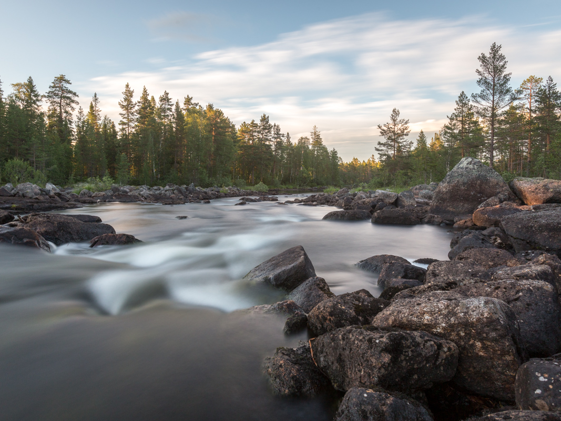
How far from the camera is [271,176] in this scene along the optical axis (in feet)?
244

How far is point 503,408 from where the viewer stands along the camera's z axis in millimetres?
2446

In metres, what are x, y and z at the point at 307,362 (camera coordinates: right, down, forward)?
(0.28, 1.61, 3.21)

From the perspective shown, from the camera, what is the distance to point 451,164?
6362 centimetres

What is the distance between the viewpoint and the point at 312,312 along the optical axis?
398 centimetres

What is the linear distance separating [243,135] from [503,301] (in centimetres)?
6895

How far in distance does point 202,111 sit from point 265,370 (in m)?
72.4

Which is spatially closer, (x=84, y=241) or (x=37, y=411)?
(x=37, y=411)

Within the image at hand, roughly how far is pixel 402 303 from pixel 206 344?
8.48 feet

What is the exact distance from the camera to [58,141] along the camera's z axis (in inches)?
1916

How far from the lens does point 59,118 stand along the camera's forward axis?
56253 millimetres

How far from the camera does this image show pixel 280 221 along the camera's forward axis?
1819 centimetres

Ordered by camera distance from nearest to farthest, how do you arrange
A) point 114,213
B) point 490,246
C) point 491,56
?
point 490,246 < point 114,213 < point 491,56

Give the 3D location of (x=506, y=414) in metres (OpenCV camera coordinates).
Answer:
(1.48, 1.34, 2.01)

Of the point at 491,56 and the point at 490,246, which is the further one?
the point at 491,56

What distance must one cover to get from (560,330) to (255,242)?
30.1 feet

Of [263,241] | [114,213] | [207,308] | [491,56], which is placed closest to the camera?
[207,308]

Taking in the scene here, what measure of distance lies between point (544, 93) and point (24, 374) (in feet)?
190

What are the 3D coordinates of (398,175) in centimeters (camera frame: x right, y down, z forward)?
(2040, -606, 5289)

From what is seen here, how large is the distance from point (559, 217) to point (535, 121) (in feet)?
154

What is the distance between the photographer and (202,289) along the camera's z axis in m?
6.45

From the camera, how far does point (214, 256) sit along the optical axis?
30.3 feet

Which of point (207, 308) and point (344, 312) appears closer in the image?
point (344, 312)
